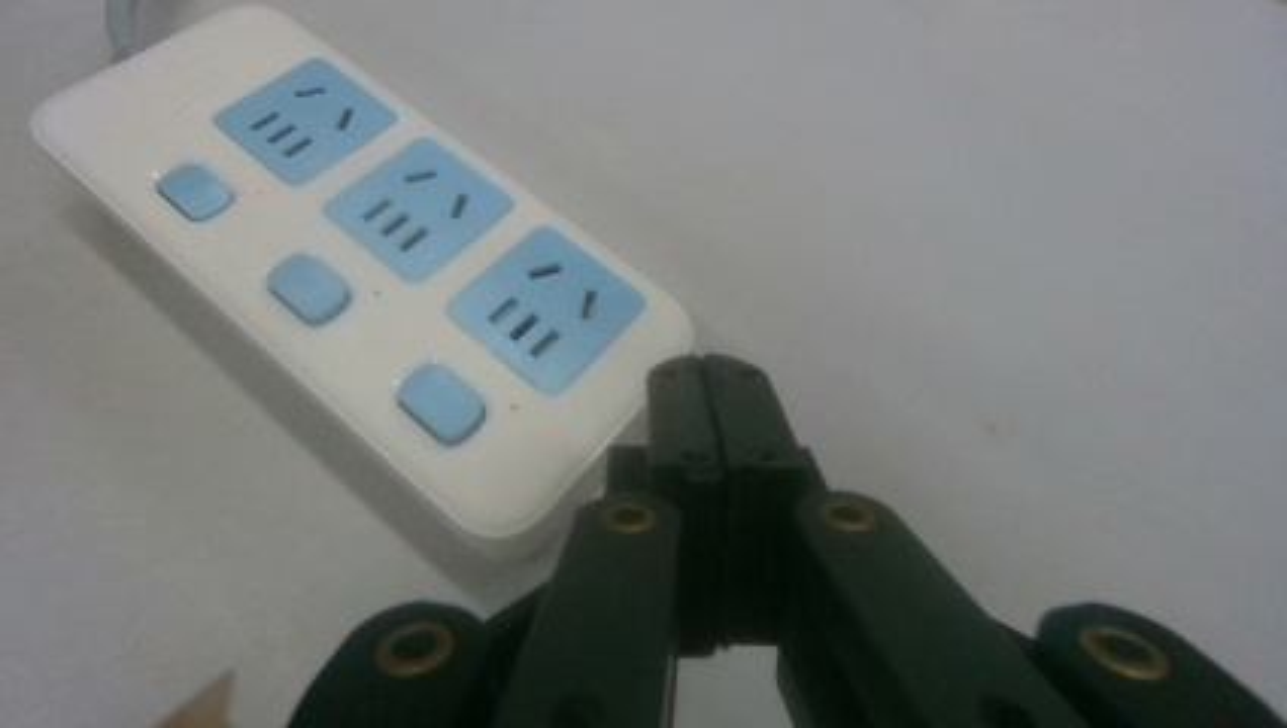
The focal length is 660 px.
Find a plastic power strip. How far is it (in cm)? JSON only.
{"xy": [456, 323], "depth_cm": 14.8}
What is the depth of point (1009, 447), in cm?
18.2
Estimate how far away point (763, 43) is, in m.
0.244
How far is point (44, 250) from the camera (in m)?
0.175
